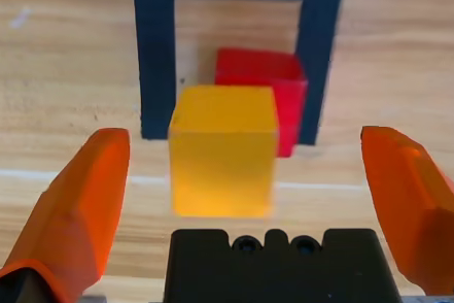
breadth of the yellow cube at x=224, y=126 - 4 centimeters
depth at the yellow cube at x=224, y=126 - 15 centimeters
